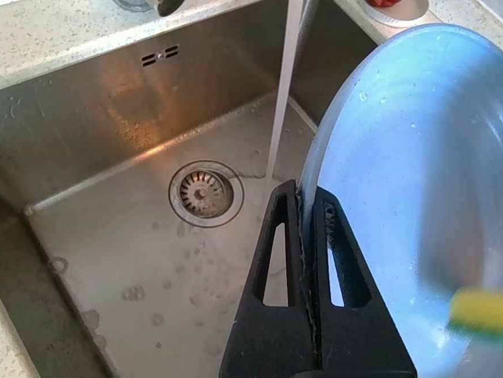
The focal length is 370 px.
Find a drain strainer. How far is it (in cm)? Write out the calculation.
Position in the image: (205, 188)
Opposite edges: (168, 193), (243, 193)
Size in pixels = 243 - 168 = 75 px
Physical size: about 12.0 cm
Depth = focal length * physical size / size in pixels = 370 * 12.0 / 75 = 59.2 cm
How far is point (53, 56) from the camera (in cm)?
39.9
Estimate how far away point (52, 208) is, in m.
0.559
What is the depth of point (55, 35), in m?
0.408
